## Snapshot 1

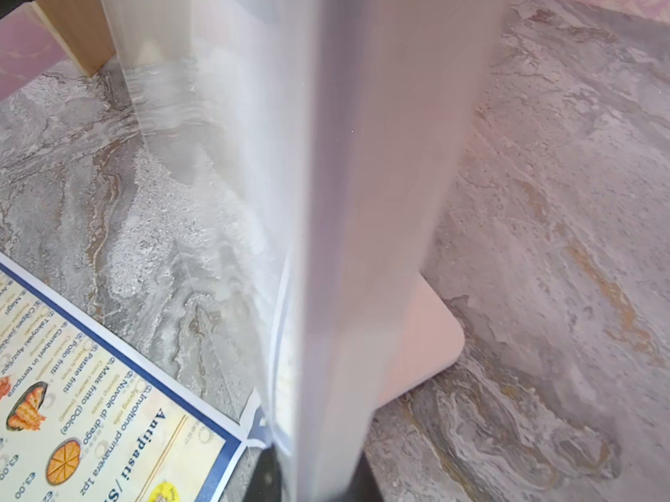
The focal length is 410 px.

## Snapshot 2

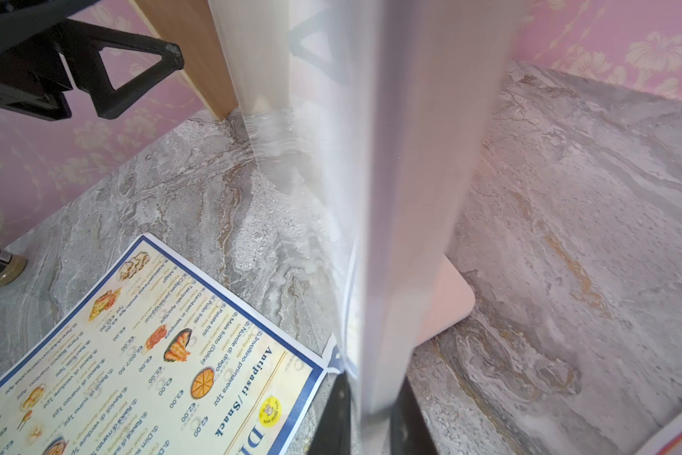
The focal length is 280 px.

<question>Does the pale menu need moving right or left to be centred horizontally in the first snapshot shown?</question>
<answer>right</answer>
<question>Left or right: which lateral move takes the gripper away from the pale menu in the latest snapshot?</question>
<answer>right</answer>
